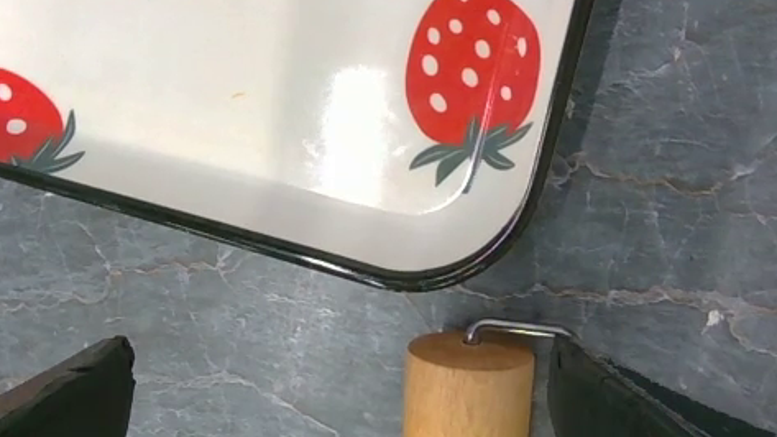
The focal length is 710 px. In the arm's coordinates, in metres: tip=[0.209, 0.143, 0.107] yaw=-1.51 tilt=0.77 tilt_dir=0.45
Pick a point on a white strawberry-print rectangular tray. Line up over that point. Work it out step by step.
White strawberry-print rectangular tray: at (263, 66)
Going straight down, the gripper lands at: (434, 278)
Offset right in the image ≈ -0.066 m
Offset up in the image ≈ 0.069 m
Image right, in the arm's axes = (cos(yaw), sin(yaw)) = (cos(-1.51), sin(-1.51)) = (0.061, -0.998)
Image up, in the arm's axes = (-sin(yaw), cos(yaw)) = (0.998, 0.061)
Move = offset right × image right + offset up × image up = -0.066 × (0.061, -0.998) + 0.069 × (0.998, 0.061) = (0.065, 0.070) m
Goal = tip + move = (0.209, 0.143) + (0.065, 0.070) = (0.274, 0.213) m
Length of the move = √(0.065² + 0.070²) = 0.096 m
Lined up to begin with (within 0.02 m)? 0.096 ≥ 0.02, so no
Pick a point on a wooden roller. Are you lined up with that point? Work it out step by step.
Wooden roller: at (467, 378)
Going straight down, the gripper lands at: (434, 278)
Offset right in the image ≈ 0.016 m
Offset up in the image ≈ -0.025 m
Image right, in the arm's axes = (cos(yaw), sin(yaw)) = (cos(-1.51), sin(-1.51)) = (0.061, -0.998)
Image up, in the arm's axes = (-sin(yaw), cos(yaw)) = (0.998, 0.061)
Move = offset right × image right + offset up × image up = 0.016 × (0.061, -0.998) + (-0.025) × (0.998, 0.061) = (-0.024, -0.017) m
Goal = tip + move = (0.209, 0.143) + (-0.024, -0.017) = (0.185, 0.126) m
Length of the move = √((-0.024)² + (-0.017)²) = 0.029 m
Lined up (within 0.02 m)? 0.029 ≥ 0.02, so no
